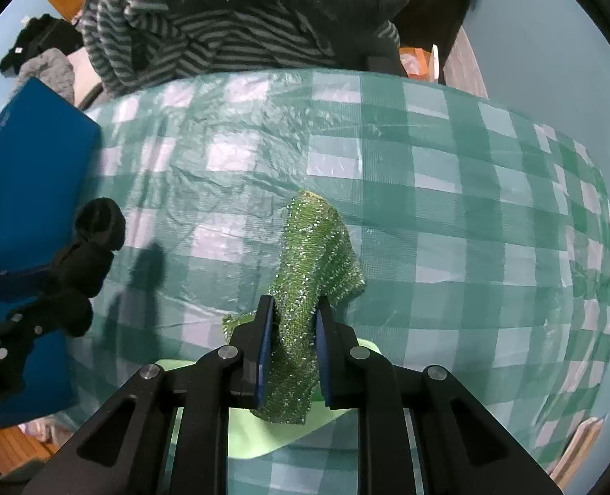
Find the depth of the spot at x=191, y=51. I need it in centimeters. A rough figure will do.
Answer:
around 31 cm
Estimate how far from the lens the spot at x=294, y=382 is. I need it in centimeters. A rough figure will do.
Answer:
around 10 cm
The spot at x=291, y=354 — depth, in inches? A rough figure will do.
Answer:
around 4 in
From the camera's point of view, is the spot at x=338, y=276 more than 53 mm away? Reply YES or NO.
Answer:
YES
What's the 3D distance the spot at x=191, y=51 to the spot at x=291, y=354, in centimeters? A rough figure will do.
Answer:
around 46 cm
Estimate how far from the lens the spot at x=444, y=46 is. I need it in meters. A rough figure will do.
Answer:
around 0.62 m
